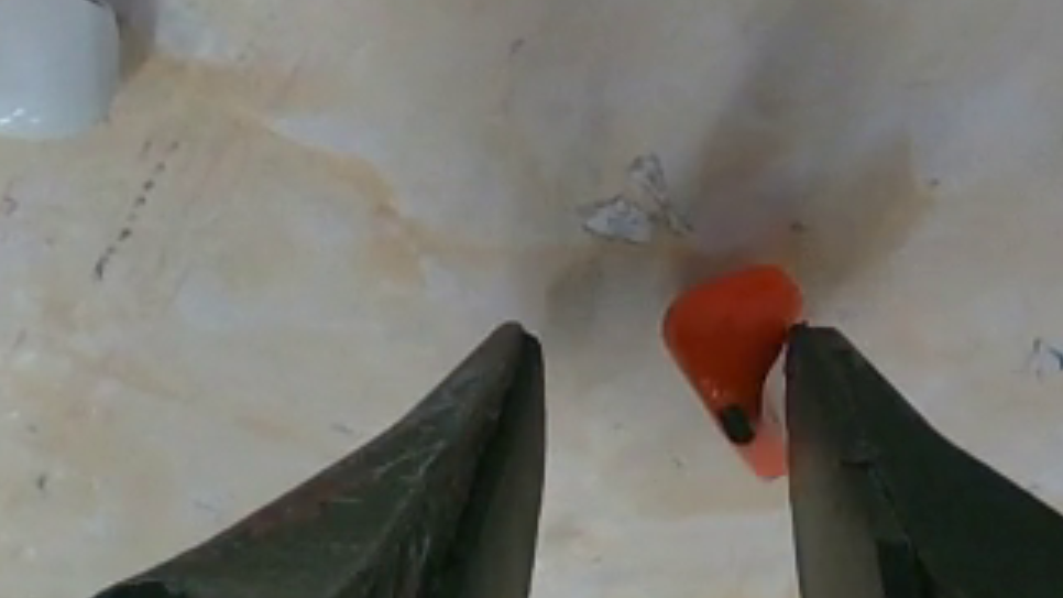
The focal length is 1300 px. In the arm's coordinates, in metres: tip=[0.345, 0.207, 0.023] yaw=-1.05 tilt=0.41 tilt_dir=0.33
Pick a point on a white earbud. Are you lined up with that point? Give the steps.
White earbud: at (37, 61)
Spot straight below the gripper: (668, 330)
Offset right in the picture ≈ -0.061 m
Offset up in the picture ≈ 0.038 m
Picture right, in the arm's axes = (cos(yaw), sin(yaw)) = (cos(-1.05), sin(-1.05)) = (0.498, -0.867)
Picture up, in the arm's axes = (-sin(yaw), cos(yaw)) = (0.867, 0.498)
Move = offset right × picture right + offset up × picture up = -0.061 × (0.498, -0.867) + 0.038 × (0.867, 0.498) = (0.003, 0.072) m
New position = tip + move = (0.345, 0.207) + (0.003, 0.072) = (0.348, 0.279) m
Length of the move = √(0.003² + 0.072²) = 0.072 m
Lined up (within 0.02 m)? 0.072 ≥ 0.02, so no
